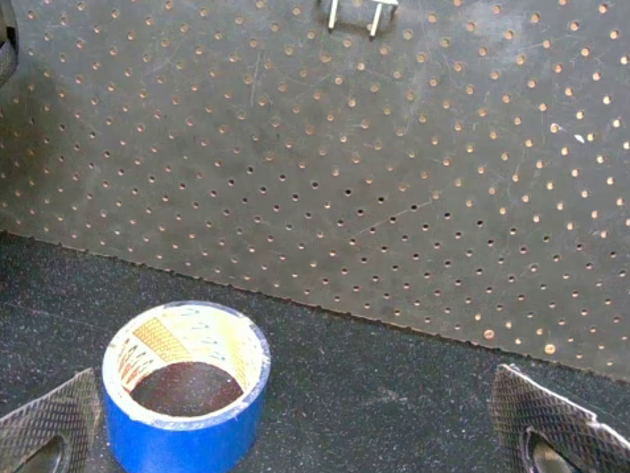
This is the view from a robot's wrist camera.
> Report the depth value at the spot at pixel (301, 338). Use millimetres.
That's 335 mm.
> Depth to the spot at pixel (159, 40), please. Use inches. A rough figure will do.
I'd estimate 12 in.
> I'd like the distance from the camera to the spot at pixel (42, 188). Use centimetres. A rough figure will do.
Maybe 35 cm.
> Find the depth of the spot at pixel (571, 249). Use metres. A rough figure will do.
Estimated at 0.34 m.
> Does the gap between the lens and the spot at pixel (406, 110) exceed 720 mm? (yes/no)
No.
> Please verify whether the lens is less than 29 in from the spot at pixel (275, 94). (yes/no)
Yes.
